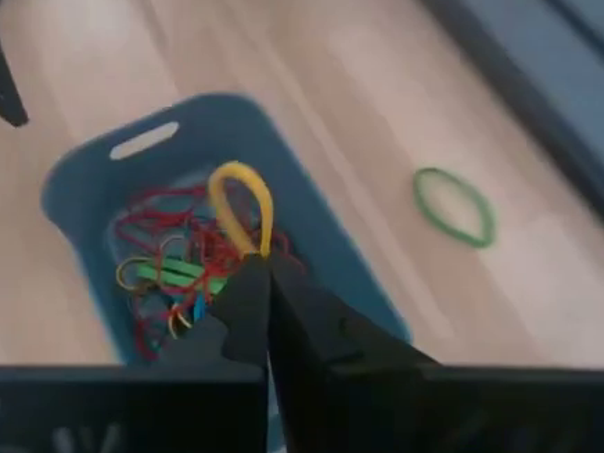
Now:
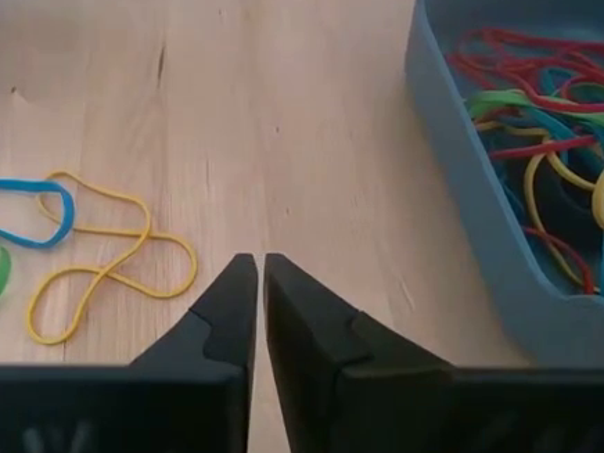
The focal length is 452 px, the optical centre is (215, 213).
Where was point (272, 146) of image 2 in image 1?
[6, 335]
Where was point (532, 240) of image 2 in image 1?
hidden
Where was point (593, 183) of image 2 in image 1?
hidden
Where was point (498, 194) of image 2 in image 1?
hidden
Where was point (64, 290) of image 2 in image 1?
out of view
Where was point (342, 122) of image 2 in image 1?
[56, 296]
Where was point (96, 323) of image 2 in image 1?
out of view
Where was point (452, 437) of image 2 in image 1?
on the gripper
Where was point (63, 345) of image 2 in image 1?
out of view
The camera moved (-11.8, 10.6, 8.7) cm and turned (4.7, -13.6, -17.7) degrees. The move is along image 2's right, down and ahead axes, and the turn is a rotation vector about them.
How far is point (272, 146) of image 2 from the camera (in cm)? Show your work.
In image 1: (6, 335)
Lens distortion: small
Without the rotation = (6, 335) rotated by (-4.7, 13.6, 17.7) degrees = (91, 313)
Shift in x = 91 − 272 = -181 px
Pixels from centre = 91 − 215 = -124 px
Depth = (focal length × move right − pixels from centre × move ahead) ÷ shift = (452 × (-11.8) − (-124) × 8.7) ÷ (-181) = (-5333.6 − (-1078.8)) ÷ (-181) = -4254.8 ÷ (-181) = 23.5 cm
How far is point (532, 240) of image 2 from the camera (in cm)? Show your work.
In image 1: hidden, so can't triangulate
Depth by eye ≈ 19.0 cm
